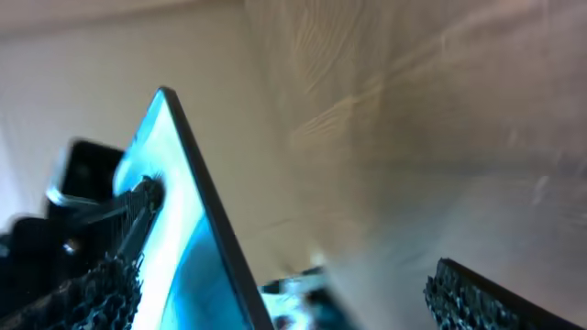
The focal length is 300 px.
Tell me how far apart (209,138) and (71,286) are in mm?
773

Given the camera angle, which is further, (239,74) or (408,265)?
(239,74)

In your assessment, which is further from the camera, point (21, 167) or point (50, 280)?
point (21, 167)

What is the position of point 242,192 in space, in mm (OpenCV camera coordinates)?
(-134, 79, 829)

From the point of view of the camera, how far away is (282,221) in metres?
0.85

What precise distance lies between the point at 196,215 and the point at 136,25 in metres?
0.87

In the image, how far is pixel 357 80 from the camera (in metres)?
0.28

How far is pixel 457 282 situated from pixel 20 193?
0.95 meters

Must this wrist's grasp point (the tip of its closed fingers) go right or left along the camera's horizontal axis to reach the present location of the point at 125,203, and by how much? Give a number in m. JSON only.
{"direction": "left", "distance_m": 0.072}

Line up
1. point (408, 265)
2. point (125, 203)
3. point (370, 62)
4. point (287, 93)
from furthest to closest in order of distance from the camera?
point (287, 93), point (408, 265), point (370, 62), point (125, 203)

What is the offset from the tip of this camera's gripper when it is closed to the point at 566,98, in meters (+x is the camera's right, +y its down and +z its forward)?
(0.109, -0.061, 0.022)

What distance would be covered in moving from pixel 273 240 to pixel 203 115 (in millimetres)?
402

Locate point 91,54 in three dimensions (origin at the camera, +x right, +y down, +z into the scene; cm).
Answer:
(-51.8, -28.3, 76.4)

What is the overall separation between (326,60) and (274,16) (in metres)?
0.22

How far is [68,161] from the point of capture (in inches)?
7.49

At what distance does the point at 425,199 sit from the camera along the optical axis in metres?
0.23

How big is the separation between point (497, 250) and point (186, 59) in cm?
82.9

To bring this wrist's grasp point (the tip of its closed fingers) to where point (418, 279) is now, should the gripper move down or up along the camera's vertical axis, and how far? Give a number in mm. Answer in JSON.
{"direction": "down", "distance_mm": 77}

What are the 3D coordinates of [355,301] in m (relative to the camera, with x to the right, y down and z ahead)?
(0.129, 0.275, 0.593)

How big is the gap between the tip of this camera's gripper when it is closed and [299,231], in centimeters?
78.4

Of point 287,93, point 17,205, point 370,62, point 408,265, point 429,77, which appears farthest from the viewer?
point 17,205

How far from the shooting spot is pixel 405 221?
275 millimetres

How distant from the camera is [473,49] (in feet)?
0.49

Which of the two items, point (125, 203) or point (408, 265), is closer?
point (125, 203)

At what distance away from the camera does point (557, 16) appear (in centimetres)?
11.2

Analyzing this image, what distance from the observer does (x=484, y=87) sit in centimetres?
15.1

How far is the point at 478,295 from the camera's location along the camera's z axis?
7.4 centimetres
